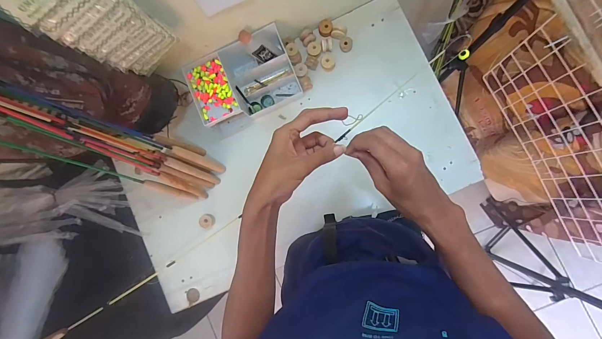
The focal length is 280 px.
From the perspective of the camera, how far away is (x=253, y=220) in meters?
0.353

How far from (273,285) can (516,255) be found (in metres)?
1.226

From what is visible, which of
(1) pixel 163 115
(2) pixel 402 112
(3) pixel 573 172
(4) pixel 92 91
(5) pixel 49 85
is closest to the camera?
(5) pixel 49 85

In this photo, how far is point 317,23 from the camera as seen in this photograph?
0.686m

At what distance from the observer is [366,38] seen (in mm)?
688

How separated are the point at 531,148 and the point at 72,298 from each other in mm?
1337

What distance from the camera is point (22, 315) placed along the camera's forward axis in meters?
0.715

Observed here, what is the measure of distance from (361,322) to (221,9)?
1.740ft

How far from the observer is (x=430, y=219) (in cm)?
33.8

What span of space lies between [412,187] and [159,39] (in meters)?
0.441

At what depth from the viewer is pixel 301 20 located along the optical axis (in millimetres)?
654

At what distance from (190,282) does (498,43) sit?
1.141m

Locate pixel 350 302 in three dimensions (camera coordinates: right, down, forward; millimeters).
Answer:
(59, 157, 336)

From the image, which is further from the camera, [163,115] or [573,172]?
[573,172]

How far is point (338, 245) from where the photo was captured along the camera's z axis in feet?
1.493

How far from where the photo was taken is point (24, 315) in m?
0.716

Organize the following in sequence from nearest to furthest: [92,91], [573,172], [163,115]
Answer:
[92,91] < [163,115] < [573,172]

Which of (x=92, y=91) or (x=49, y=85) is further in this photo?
(x=92, y=91)

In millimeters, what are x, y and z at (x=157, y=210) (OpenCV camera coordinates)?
(-367, 104, 726)

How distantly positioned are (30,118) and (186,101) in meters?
0.401

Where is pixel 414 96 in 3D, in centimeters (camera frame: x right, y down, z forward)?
(26.5, -17.2, 66.5)

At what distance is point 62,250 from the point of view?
0.724 m

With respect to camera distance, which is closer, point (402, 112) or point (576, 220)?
point (402, 112)
